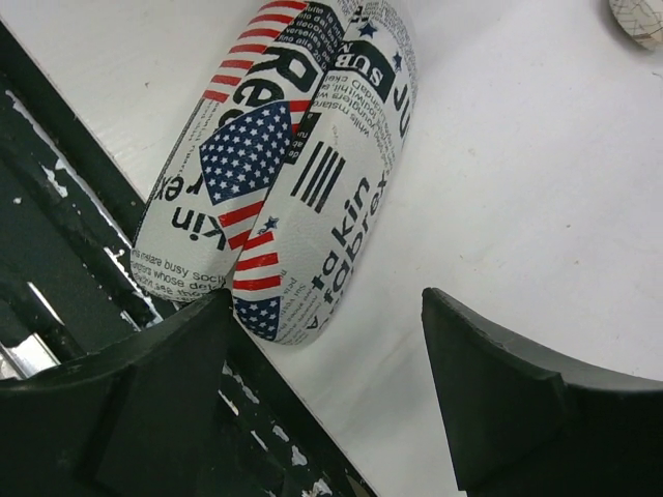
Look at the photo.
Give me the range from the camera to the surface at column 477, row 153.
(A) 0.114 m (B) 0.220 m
B
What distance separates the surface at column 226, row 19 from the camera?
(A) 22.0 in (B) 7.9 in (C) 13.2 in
B
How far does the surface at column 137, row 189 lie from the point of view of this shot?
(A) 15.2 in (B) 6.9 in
B
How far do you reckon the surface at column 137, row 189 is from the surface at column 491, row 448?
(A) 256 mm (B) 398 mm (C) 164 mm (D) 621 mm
C
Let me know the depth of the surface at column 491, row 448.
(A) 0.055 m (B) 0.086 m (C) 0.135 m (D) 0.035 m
B
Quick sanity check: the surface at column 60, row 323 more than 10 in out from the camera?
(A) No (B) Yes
A
